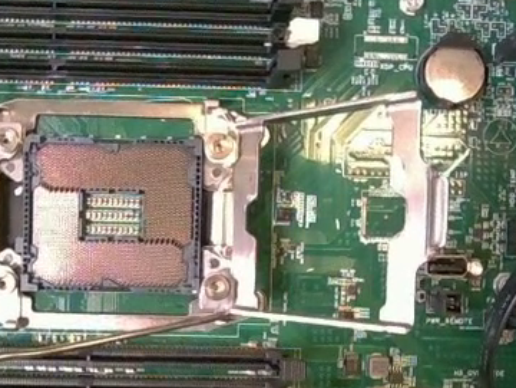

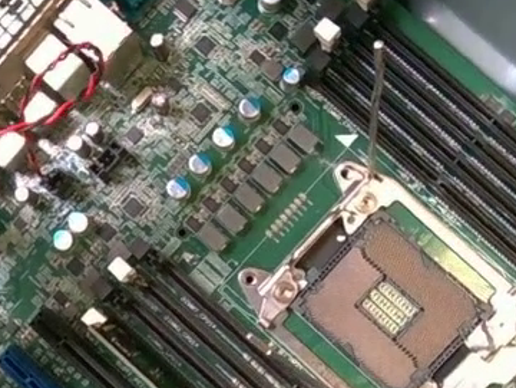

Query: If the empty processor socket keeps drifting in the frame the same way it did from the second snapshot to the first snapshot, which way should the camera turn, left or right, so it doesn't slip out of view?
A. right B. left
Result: B.
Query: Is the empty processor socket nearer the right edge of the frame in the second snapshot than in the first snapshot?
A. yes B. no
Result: A.
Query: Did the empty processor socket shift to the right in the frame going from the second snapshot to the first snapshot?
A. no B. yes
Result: A.
